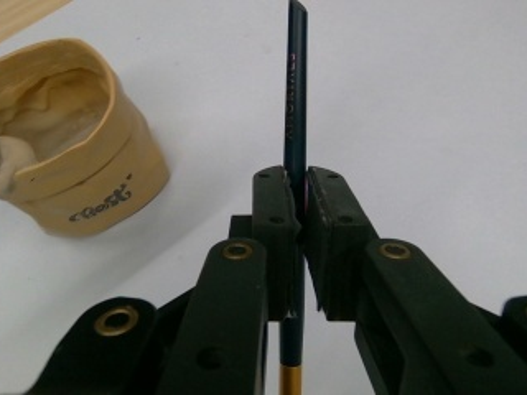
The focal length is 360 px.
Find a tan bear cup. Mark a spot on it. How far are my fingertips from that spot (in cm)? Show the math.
Where the fingertips would meet: pixel (304, 218), depth ≈ 11.2 cm
Tan bear cup: pixel (45, 97), depth ≈ 18.9 cm
Forward = object depth - fingertip depth = 18.9 - 11.2 = 7.7 cm
Right of the fingertips ≈ -13.0 cm
Down from the fingertips ≈ -5.9 cm
Total distance = √(forward² + right² + down²) = √(7.7² + (-13.0)² + (-5.9)²) = 16.2 cm
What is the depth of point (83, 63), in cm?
17.3
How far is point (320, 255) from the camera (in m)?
0.082
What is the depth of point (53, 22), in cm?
27.1
